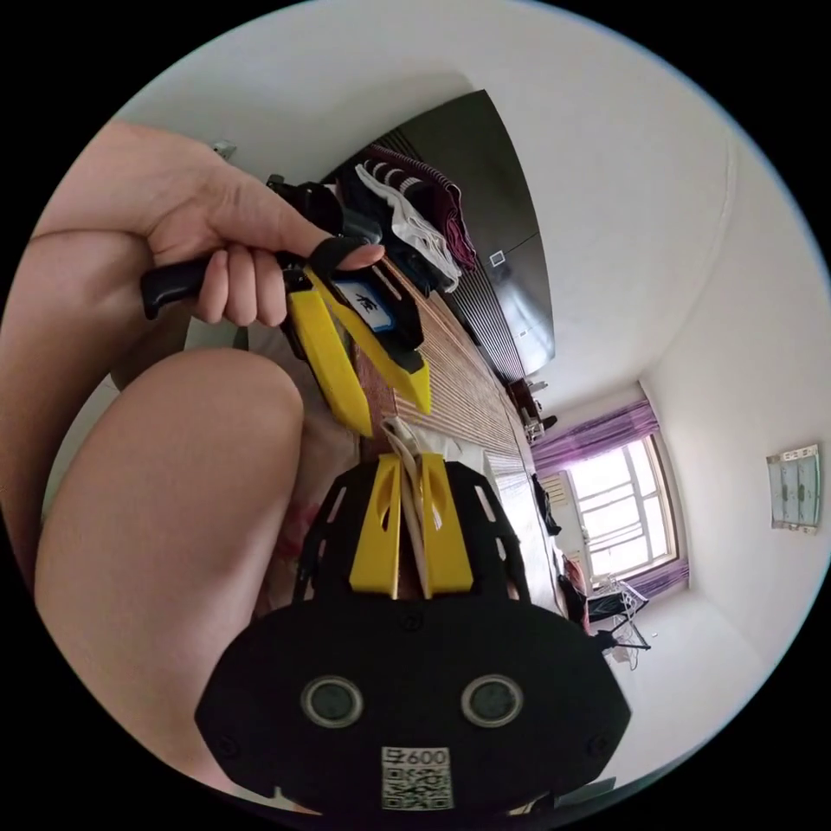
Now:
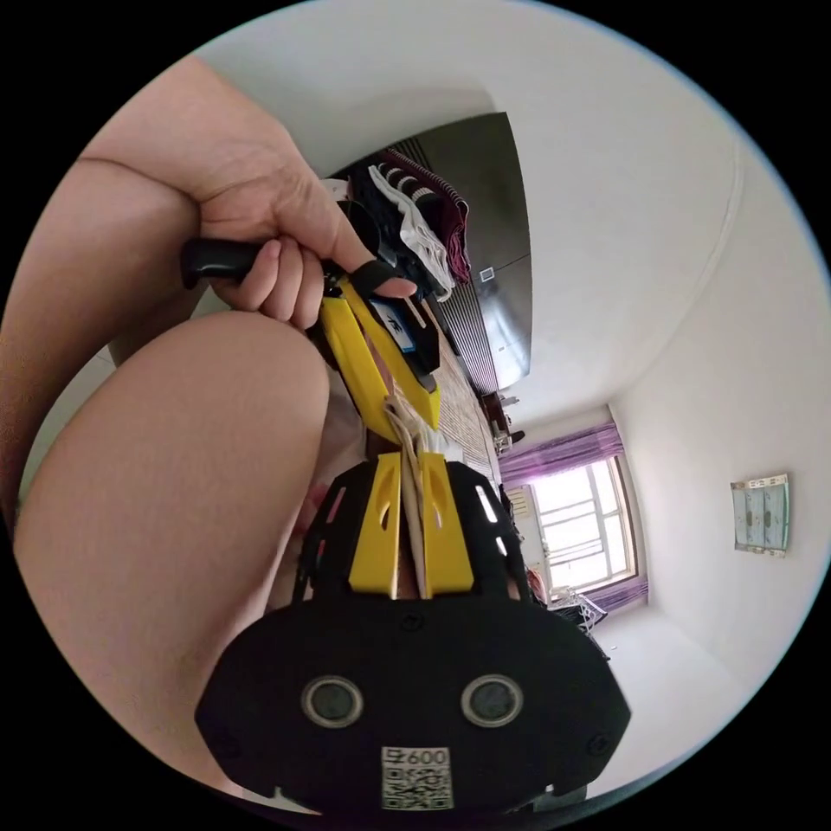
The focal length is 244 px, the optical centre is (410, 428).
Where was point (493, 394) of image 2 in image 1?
[520, 381]
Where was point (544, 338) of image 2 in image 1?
[565, 319]
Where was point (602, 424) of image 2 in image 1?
[635, 402]
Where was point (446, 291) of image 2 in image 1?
[452, 280]
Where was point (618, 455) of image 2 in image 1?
[654, 434]
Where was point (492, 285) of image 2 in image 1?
[504, 269]
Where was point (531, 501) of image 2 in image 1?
[568, 487]
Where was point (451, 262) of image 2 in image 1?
[453, 250]
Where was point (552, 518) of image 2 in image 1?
[591, 504]
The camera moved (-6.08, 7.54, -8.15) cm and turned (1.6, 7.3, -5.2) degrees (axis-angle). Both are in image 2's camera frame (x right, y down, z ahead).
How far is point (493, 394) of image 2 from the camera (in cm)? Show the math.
In image 1: (520, 381)
Lens distortion: small
With the camera's turn undone = (520, 381) rotated by (-1.6, -7.3, 5.2) degrees = (487, 398)
Parallax in x = 487 − 493 = -6 px, too small to triangulate
Depth by eye ≈ 487.0 cm
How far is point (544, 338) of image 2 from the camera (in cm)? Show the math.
In image 1: (565, 319)
Lens distortion: too large to triangulate
Depth by eye ≈ 344.2 cm
